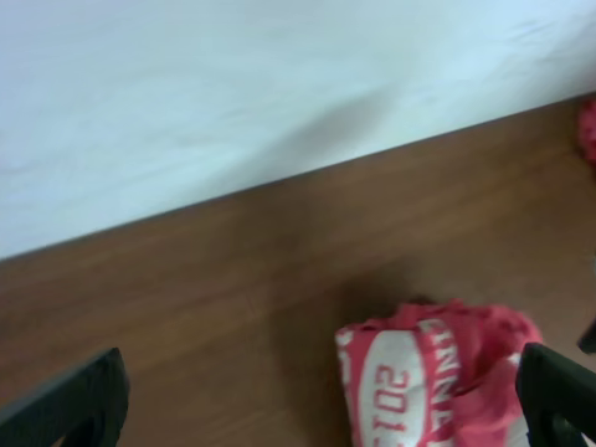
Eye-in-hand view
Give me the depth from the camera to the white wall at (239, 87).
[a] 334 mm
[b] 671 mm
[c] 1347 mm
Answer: a
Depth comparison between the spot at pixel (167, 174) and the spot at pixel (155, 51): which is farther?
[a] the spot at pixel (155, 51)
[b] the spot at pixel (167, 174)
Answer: b
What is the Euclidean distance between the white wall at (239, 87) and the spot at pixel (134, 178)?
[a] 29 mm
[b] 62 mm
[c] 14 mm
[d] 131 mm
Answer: d
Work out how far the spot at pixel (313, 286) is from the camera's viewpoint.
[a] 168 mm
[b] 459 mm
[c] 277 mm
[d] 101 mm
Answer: b
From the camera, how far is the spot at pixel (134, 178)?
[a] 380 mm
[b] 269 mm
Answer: a
